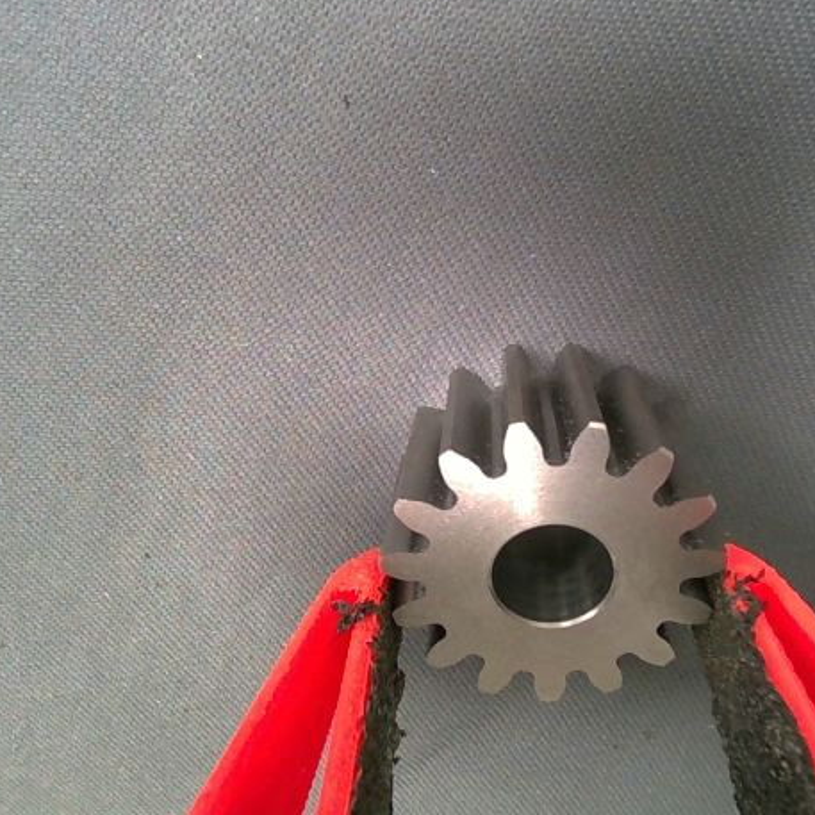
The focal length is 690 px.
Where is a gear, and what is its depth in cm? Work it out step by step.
Position in the image: (592, 560)
Edges: (518, 345), (572, 671)
Apparent size = √((572 - 518)² + (671 - 345)²) = 330 px
Actual size ≈ 4.3 cm
Depth = focal length × actual size / apparent size = 690 × 4.3 / 330 = 9.0 cm
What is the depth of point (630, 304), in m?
0.095
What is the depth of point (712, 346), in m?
0.097
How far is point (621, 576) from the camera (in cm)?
8.1
